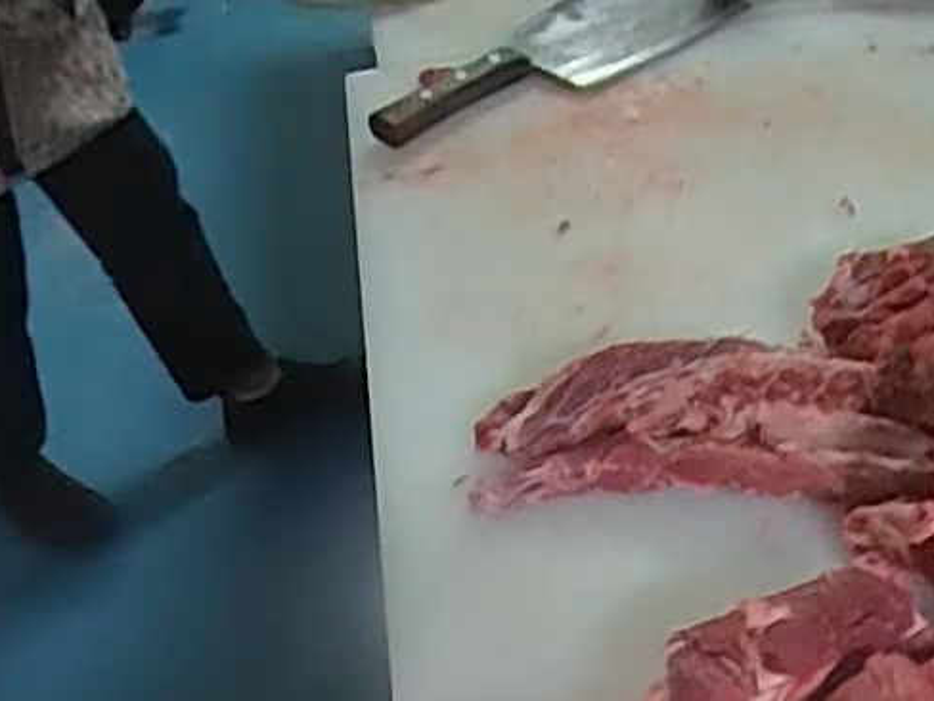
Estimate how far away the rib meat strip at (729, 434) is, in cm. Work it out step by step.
Opposite edges: (476, 446), (925, 434)
Actual size: about 25.6 cm
Size in pixels = sqrt((925 - 476)^2 + (446 - 434)^2) = 449 px
Focal length: about 1220 px
Distance = focal length * actual size / size in pixels = 1220 * 25.6 / 449 = 69.6 cm
